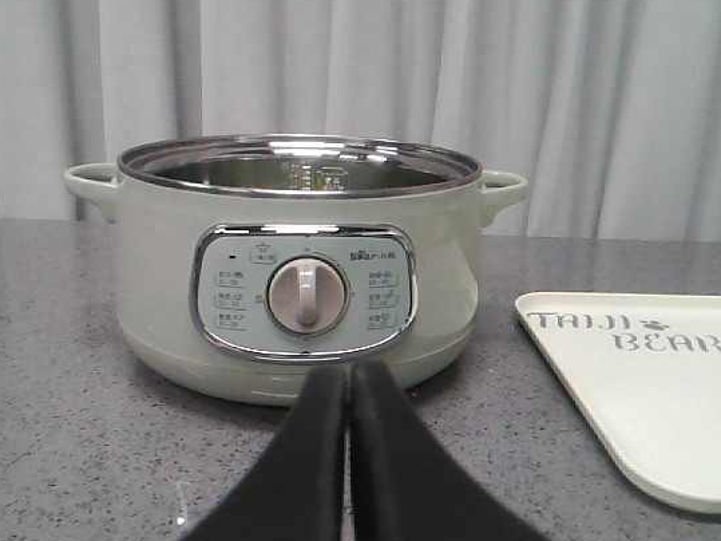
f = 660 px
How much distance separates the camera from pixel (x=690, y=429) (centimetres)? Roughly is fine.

39 centimetres

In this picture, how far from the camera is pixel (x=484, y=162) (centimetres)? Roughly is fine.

80 centimetres

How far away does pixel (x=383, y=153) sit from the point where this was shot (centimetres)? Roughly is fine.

54 centimetres

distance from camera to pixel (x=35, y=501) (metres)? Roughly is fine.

0.31 metres

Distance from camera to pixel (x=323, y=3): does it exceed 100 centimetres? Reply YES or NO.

NO

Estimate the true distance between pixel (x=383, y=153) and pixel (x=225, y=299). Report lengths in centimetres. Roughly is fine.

24 centimetres

